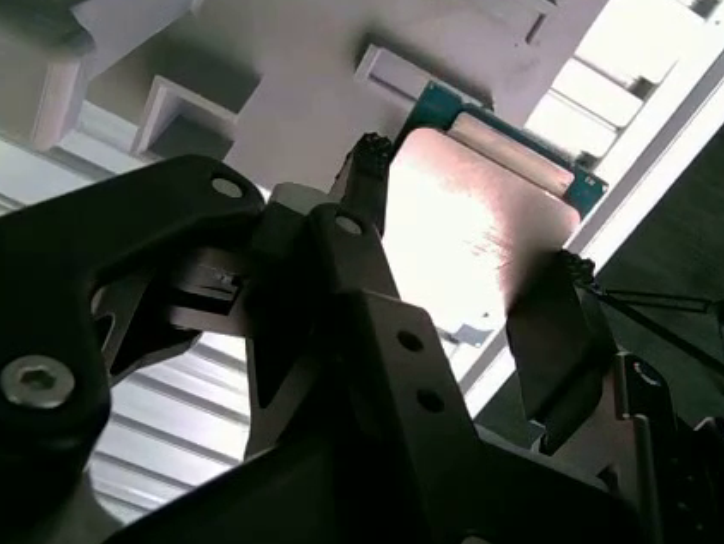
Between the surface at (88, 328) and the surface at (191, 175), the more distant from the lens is the surface at (191, 175).
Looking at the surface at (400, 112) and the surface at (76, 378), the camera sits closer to the surface at (76, 378).
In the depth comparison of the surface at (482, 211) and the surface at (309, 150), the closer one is the surface at (482, 211).
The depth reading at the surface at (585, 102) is 291 mm.
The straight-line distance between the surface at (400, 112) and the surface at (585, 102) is 81 mm.
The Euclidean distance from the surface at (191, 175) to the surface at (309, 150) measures 209 mm.
